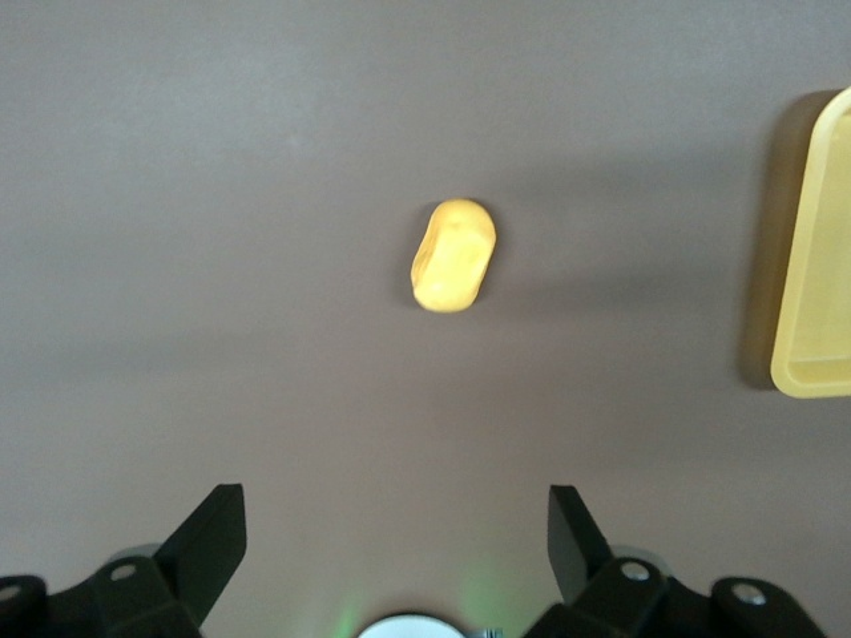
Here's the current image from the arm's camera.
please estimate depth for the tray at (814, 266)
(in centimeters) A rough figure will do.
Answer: 44 centimeters.
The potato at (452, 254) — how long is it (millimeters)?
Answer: 96 millimeters.
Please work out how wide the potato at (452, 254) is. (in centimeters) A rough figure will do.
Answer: 6 centimeters.
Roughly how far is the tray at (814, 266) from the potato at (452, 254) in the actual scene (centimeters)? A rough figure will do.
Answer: 32 centimeters.
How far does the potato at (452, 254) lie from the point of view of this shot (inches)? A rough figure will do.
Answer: 16 inches.
